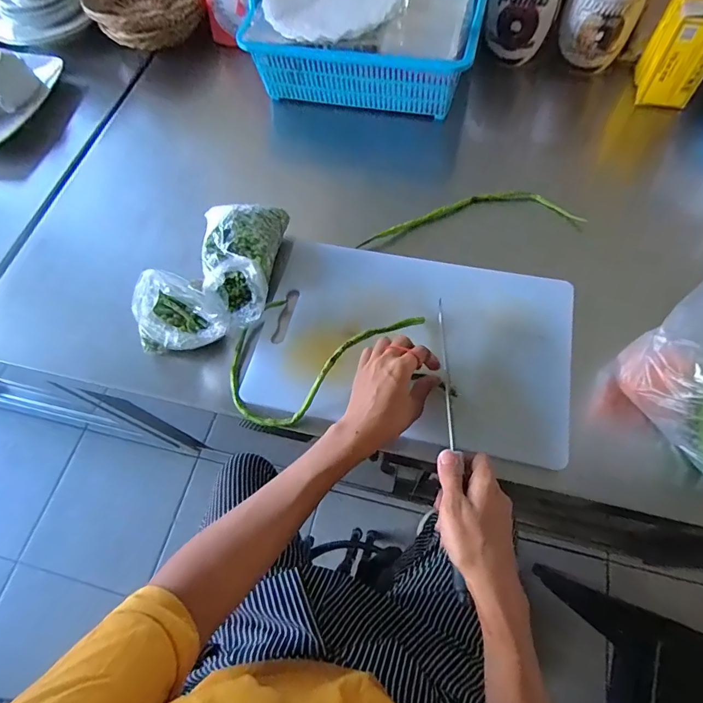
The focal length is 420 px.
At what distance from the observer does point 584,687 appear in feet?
3.040

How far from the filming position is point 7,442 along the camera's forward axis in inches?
57.44

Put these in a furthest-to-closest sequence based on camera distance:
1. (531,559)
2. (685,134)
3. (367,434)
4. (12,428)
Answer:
(12,428) → (531,559) → (685,134) → (367,434)

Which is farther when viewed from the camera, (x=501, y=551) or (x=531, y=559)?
(x=531, y=559)

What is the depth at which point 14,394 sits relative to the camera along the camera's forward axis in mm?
1239

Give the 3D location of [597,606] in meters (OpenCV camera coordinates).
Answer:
(0.484, 0.501, 0.807)

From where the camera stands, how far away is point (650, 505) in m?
0.451

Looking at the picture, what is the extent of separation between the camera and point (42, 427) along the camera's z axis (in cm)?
142.9

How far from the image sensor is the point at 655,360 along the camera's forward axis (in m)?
0.386

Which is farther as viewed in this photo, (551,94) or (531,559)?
(531,559)

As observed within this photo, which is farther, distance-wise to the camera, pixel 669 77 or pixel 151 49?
pixel 151 49

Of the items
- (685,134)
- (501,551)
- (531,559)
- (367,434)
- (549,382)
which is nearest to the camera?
(501,551)

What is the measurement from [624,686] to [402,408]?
718 mm

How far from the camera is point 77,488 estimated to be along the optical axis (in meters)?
1.379

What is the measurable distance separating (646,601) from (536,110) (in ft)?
3.803

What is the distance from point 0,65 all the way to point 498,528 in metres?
0.971

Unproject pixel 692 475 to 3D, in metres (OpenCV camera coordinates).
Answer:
(0.343, 0.125, 0.414)

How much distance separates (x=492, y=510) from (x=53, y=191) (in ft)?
2.421

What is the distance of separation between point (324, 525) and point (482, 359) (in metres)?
0.892

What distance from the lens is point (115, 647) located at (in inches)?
10.18

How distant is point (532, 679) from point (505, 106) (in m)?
0.872

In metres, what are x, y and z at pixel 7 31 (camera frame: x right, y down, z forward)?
(-0.648, -0.603, 0.820)

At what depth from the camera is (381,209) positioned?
0.811 metres
